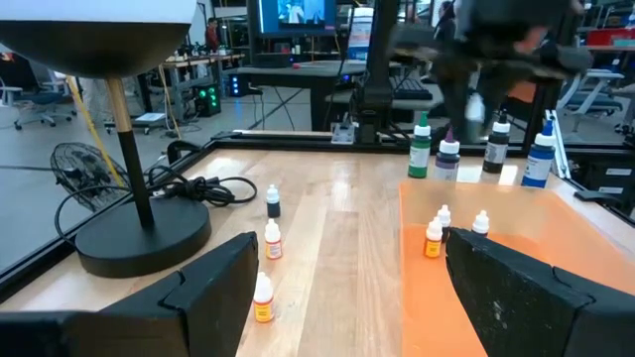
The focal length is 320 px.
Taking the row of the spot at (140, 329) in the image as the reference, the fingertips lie above it.
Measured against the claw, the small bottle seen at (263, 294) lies left.
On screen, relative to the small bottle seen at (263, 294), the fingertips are higher.
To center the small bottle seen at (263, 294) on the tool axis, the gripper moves 2.4 inches left and 5.4 inches down.
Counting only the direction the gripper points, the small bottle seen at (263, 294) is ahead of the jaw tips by 5.4 inches.
